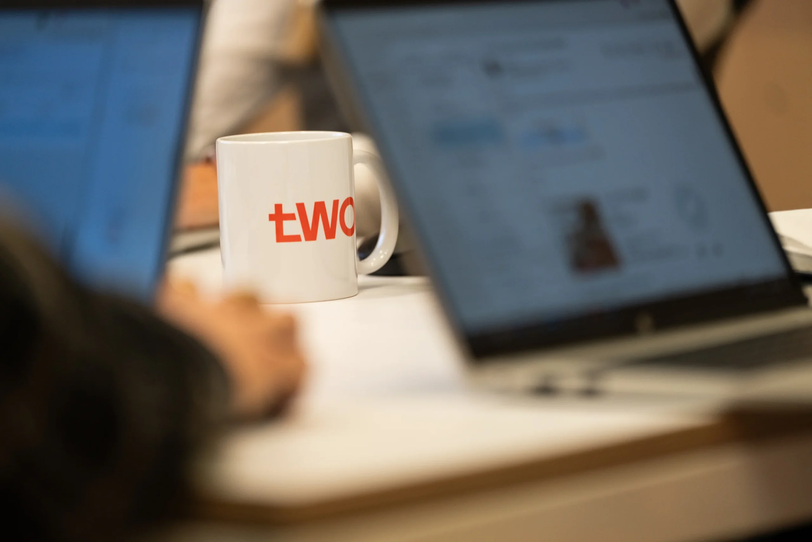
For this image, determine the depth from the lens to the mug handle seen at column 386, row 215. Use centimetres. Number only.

95.6

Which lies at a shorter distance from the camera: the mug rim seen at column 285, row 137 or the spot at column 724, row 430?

spot at column 724, row 430

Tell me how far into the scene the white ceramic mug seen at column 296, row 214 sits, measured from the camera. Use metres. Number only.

0.891

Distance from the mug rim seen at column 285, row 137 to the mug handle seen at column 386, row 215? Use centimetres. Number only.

7.9

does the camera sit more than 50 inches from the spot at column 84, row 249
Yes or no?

no

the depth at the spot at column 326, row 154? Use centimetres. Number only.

89.5

